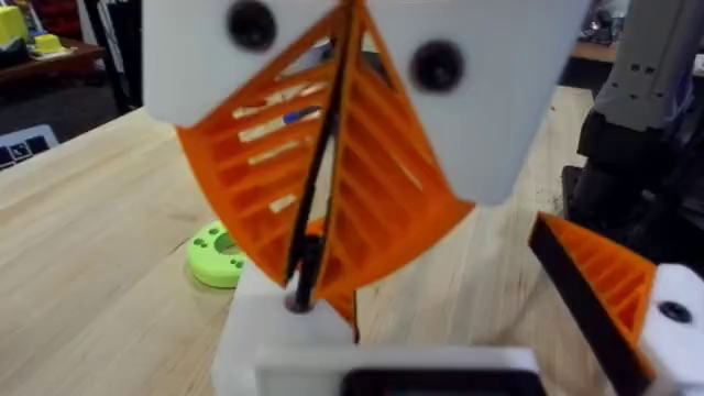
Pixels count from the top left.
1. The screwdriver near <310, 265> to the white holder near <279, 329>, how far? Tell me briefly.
Around 3.2 cm, point to point.
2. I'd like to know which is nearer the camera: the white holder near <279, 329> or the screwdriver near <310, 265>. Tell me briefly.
Should be the white holder.
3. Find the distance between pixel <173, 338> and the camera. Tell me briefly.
I'd say 32.8 cm.
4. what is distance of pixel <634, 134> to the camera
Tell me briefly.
Approximately 38.4 cm.
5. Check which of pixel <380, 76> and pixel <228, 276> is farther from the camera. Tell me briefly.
pixel <228, 276>
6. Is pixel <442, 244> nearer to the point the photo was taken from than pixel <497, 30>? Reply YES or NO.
NO.
